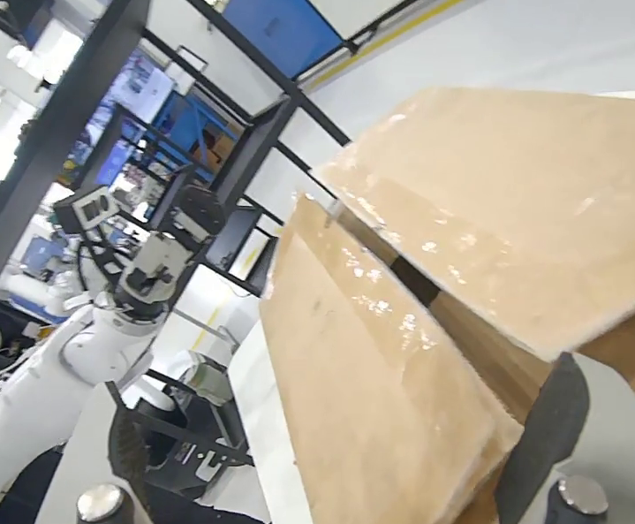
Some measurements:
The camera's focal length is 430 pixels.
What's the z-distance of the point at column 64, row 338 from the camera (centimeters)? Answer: 54 cm
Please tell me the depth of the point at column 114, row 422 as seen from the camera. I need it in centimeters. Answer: 9 cm
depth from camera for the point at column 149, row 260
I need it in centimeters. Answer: 47 cm
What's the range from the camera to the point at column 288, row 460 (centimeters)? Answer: 50 cm
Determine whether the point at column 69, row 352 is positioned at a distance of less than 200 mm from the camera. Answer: No
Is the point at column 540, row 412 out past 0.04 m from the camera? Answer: Yes
